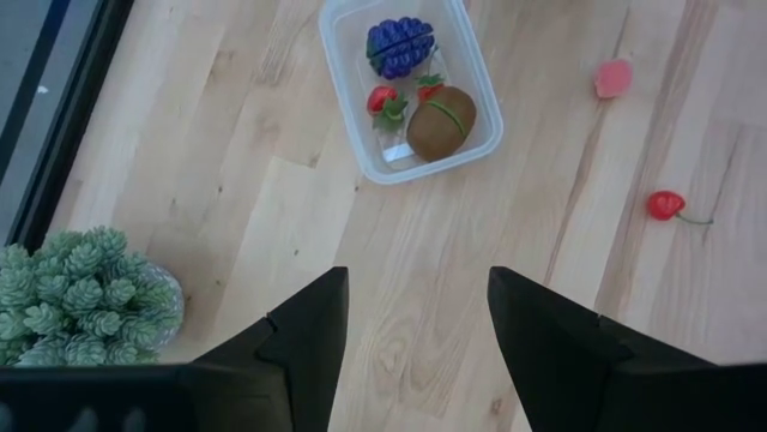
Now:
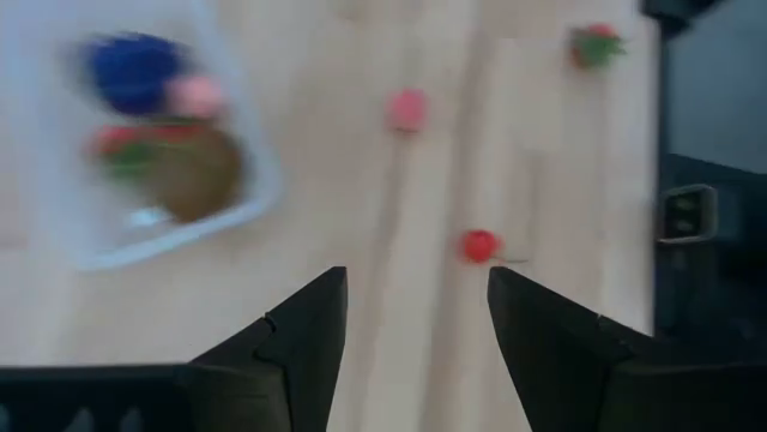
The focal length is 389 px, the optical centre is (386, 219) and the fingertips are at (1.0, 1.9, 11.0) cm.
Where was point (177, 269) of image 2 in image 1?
[418, 194]
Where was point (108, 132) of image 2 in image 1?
[381, 91]
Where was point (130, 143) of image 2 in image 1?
[393, 99]
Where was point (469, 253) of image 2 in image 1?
[654, 211]
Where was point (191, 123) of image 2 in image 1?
[435, 84]
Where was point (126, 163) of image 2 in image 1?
[392, 114]
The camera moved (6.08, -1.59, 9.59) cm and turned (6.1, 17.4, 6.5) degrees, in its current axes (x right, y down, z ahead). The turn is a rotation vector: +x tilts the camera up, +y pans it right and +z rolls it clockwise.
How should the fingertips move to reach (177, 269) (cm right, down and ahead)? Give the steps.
Same point in image 1: (418, 194)
Lens distortion: small
With the camera's turn undone = (418, 194) rotated by (-6.1, -17.4, -6.5) degrees = (298, 239)
Disparity in x = 298 - 177 = 121 px
Pixels from centre = 298 - 386 = -88 px
Depth = (focal length * move right - pixels from centre * move ahead) / disparity = (389 * 6.08 - (-88) * 9.59) / 121 = (2365.12 - (-843.92)) / 121 = 3209.04 / 121 = 26.5 cm
Right of the camera = (x - centre x) * depth / focal length = (177 - 386) * 26.5 / 389 = -14.2 cm
Down from the camera = (y - centre y) * depth / focal length = (269 - 219) * 26.5 / 389 = 3.4 cm
Offset = (right, down, depth) - fingertips = (-14.2, 3.4, 26.5) - (1.0, 1.9, 11.0) = (-15.2, 1.5, 15.5) cm
Would the fingertips close on that exact spot? no
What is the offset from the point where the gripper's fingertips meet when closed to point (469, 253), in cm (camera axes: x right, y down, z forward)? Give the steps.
Same point in image 1: (654, 211)
Lens distortion: small, but the point shifts too little to triangulate reliably
Depth by eye ~ 29.3 cm
Right of the camera = (x - centre x) * depth / focal length = (469 - 386) * 29.3 / 389 = 6.3 cm
Down from the camera = (y - centre y) * depth / focal length = (253 - 219) * 29.3 / 389 = 2.6 cm
Offset = (right, down, depth) - fingertips = (6.3, 2.6, 29.3) - (1.0, 1.9, 11.0) = (5.3, 0.7, 18.3) cm
Would the fingertips close on that exact spot? no
